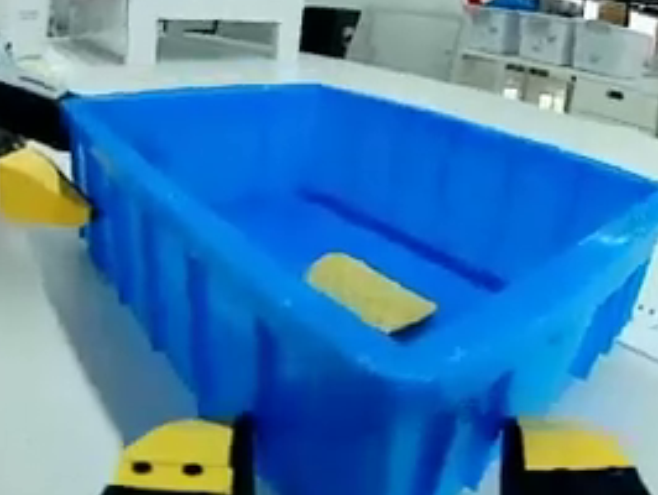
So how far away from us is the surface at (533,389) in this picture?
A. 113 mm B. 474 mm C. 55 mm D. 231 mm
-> A. 113 mm
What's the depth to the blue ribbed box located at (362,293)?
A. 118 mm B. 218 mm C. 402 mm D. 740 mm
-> B. 218 mm
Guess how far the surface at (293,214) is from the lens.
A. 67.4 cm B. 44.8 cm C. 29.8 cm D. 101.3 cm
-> C. 29.8 cm
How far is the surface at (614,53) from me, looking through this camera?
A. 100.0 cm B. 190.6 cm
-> B. 190.6 cm
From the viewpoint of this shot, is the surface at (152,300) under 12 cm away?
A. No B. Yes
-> A. No
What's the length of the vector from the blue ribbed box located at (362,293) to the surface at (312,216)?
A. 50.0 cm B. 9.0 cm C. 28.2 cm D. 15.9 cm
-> B. 9.0 cm
